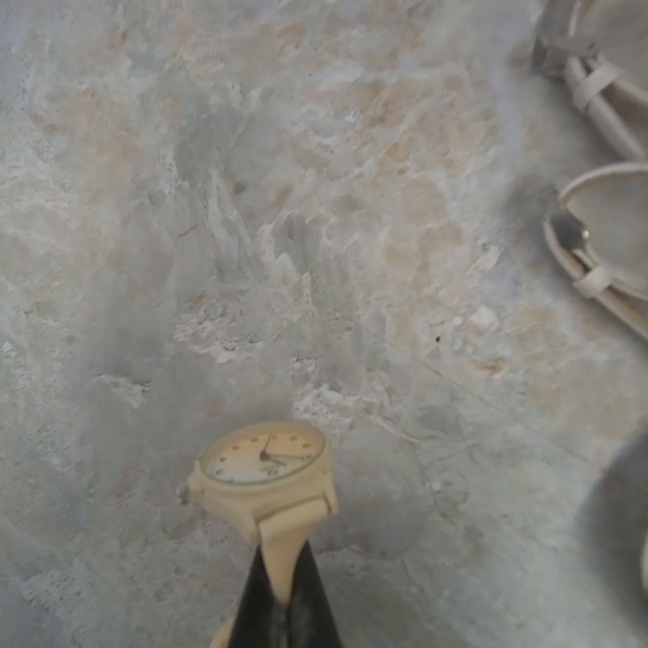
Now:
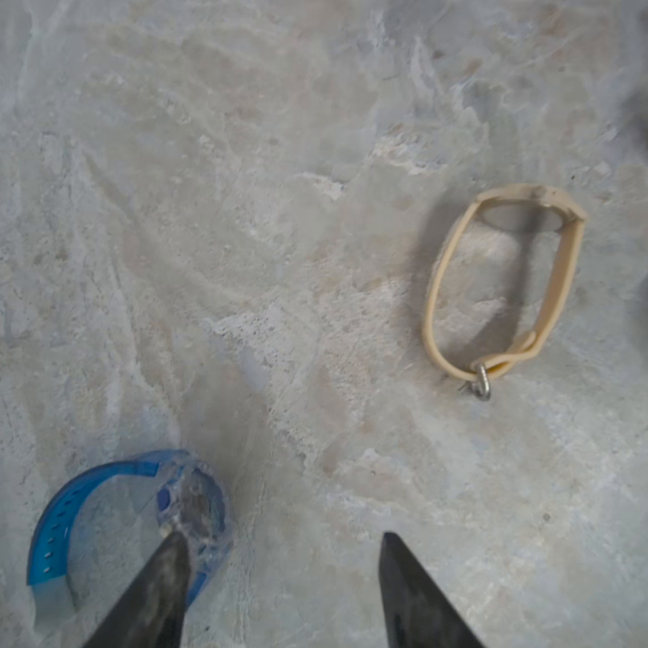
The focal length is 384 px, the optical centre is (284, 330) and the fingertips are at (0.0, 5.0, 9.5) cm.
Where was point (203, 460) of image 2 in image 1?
out of view
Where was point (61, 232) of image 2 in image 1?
out of view
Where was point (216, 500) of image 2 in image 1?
out of view
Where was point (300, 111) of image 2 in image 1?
[94, 295]
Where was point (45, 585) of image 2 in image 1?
out of view
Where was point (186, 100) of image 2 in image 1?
out of view
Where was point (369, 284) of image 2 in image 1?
[180, 528]
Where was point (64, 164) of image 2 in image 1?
out of view
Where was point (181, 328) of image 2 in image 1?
out of view
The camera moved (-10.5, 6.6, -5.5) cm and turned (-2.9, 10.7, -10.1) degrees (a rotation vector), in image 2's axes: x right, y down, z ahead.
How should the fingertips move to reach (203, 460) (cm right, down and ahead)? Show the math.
Match in image 1: out of view, so can't triangulate
Depth by eye ≈ 17.4 cm
Right of the camera ≈ -3.7 cm
Down from the camera ≈ 5.5 cm
Offset = (right, down, depth) - fingertips = (-3.7, 5.5, 17.4) - (0.0, 5.0, 9.5) = (-3.7, 0.5, 7.9) cm
Would closing now pinch that exact spot? no
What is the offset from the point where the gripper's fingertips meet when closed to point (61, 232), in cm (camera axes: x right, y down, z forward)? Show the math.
Match in image 1: out of view, so can't triangulate
Depth by eye ≈ 19.8 cm
Right of the camera ≈ -11.5 cm
Down from the camera ≈ -4.8 cm
Offset = (right, down, depth) - fingertips = (-11.5, -4.8, 19.8) - (0.0, 5.0, 9.5) = (-11.5, -9.8, 10.3) cm
Would closing now pinch that exact spot? no
